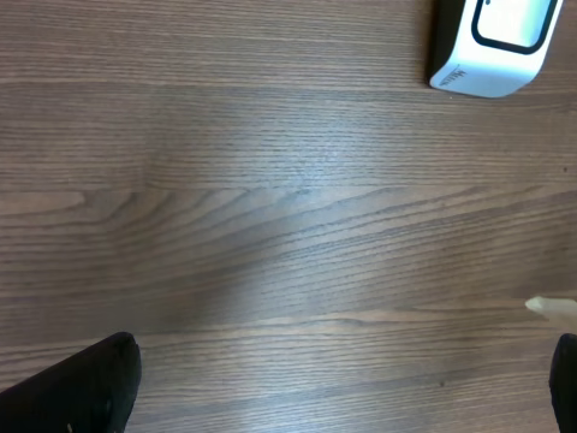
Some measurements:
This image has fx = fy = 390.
### Operator question: how far should I jog the arm left/right and up/down to center on the white rounded plastic barcode scanner located at (494, 31)? (Unit: cm) Just the number. Positive means right and down.
+13, -7

### How far does the arm still need to advance before the fingertips are even with the white rounded plastic barcode scanner located at (494, 31)? (Unit: cm) Just the number.
29

